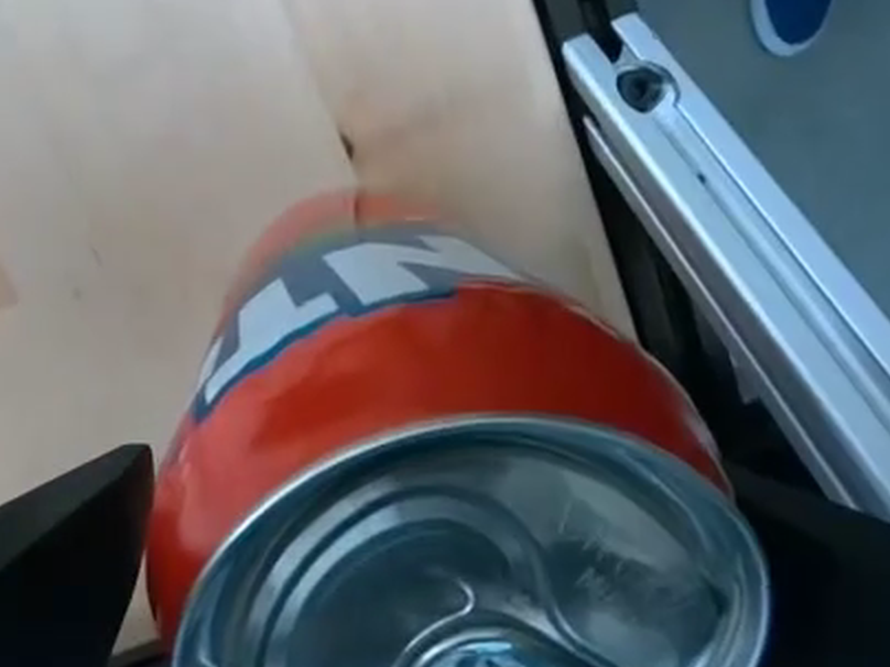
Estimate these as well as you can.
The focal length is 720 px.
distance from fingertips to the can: 4.1 cm
